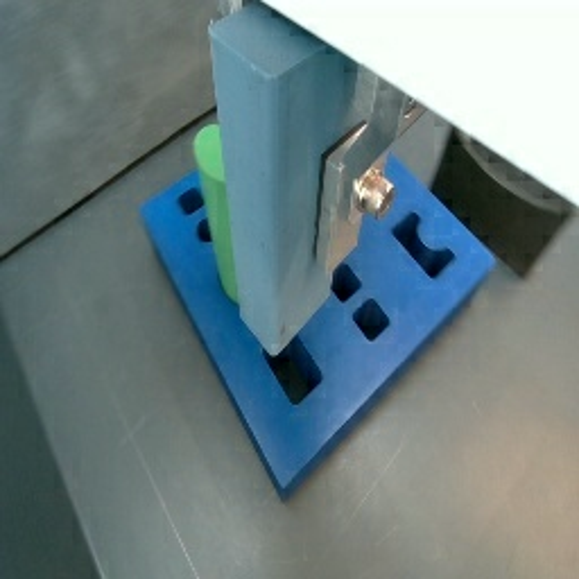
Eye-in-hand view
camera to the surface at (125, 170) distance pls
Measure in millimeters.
about 420 millimeters
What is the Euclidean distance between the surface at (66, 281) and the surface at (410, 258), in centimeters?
about 33.4 centimeters
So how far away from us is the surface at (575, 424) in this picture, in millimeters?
about 293 millimeters
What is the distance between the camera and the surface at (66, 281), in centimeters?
about 35.8 centimeters
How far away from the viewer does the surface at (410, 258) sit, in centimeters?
about 30.2 centimeters
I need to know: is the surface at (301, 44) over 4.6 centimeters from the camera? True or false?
true
